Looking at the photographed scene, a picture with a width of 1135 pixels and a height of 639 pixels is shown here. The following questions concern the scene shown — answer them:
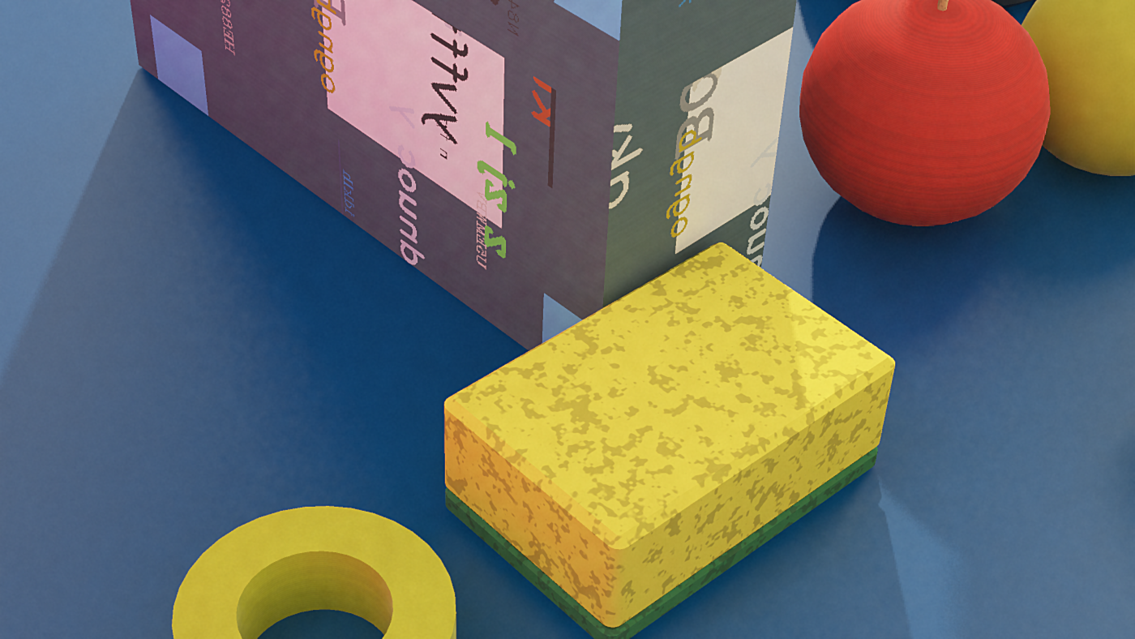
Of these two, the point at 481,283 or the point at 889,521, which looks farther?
the point at 481,283

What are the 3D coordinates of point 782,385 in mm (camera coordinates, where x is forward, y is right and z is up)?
(428, 48, -15)

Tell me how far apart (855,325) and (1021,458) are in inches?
2.28

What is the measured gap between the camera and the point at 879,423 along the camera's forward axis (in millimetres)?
447

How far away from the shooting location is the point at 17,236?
512 millimetres

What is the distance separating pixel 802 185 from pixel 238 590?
215 mm

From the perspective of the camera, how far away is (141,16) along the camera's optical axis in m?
0.556

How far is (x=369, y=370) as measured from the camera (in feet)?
1.567

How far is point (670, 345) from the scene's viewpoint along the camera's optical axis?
43.7 centimetres

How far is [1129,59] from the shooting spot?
51.0cm

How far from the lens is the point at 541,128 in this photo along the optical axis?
0.437 meters

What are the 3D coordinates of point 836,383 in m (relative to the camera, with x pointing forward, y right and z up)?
(0.429, 0.060, -0.014)

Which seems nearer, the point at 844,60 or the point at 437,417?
the point at 437,417

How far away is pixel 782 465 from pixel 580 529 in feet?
0.170

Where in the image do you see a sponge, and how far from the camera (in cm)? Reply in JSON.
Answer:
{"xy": [663, 439], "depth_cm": 41.4}

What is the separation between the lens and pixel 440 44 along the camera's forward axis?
45.1cm

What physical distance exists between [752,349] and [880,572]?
0.190 ft

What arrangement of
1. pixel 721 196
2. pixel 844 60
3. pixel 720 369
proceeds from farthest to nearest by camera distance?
pixel 844 60
pixel 721 196
pixel 720 369
